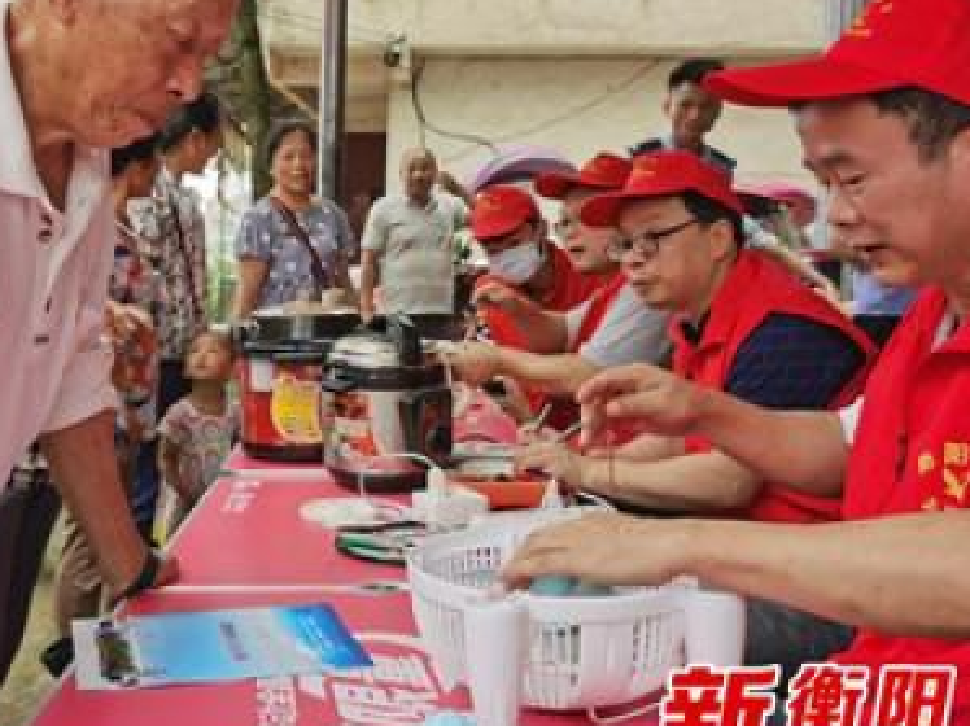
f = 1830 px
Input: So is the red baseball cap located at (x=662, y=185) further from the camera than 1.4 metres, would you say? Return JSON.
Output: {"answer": true}
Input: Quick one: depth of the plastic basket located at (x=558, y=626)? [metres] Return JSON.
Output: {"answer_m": 1.68}
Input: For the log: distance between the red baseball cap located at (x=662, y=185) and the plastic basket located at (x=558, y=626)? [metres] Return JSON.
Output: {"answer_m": 1.29}
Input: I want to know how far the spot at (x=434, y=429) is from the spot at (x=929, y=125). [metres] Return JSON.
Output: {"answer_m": 1.06}
